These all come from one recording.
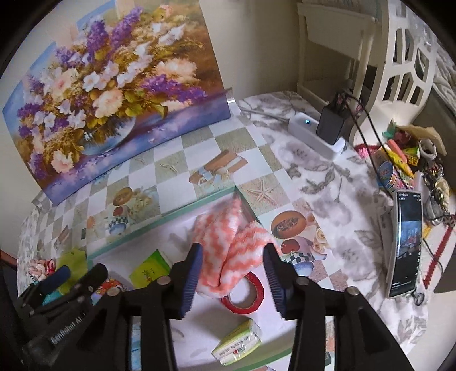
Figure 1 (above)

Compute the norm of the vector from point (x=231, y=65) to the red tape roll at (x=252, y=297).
479 millimetres.
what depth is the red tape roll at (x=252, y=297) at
196 millimetres.
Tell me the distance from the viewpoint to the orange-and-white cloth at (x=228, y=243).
189 millimetres.
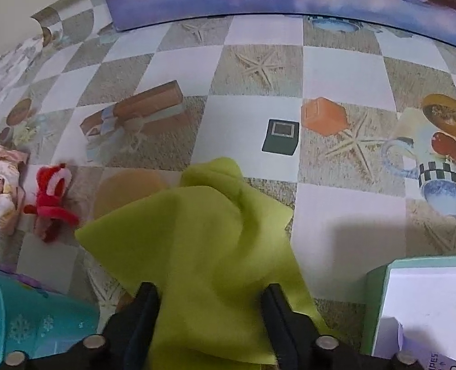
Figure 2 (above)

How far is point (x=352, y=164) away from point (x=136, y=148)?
142 millimetres.
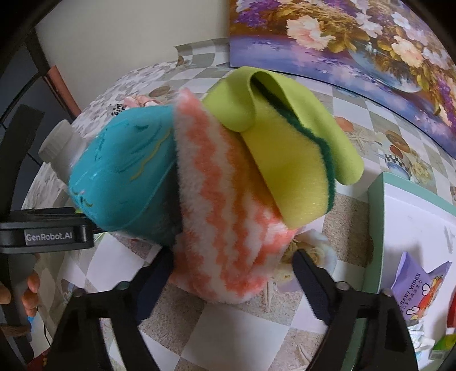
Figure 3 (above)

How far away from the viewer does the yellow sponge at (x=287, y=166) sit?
63 millimetres.
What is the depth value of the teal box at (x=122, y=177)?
68 millimetres.
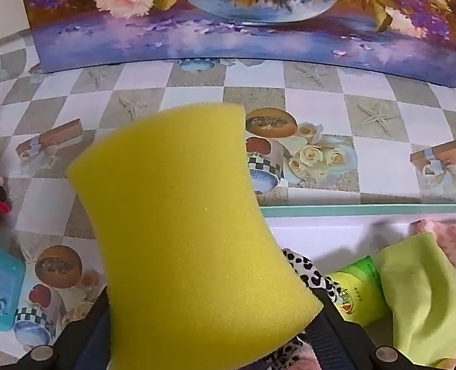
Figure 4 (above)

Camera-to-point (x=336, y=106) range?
313 millimetres.
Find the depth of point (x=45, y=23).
328 millimetres.
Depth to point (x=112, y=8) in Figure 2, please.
246 millimetres.
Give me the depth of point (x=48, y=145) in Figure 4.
313 millimetres.
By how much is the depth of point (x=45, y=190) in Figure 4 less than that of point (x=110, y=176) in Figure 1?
56 millimetres.
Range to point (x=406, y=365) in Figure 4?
65 millimetres.
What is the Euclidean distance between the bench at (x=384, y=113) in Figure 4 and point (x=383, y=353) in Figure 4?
295 millimetres.
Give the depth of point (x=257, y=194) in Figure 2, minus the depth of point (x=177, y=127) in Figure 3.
65 millimetres.
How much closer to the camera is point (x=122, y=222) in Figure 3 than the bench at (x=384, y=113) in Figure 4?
239 millimetres.
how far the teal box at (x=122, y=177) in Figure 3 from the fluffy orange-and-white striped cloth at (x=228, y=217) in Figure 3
55 millimetres.
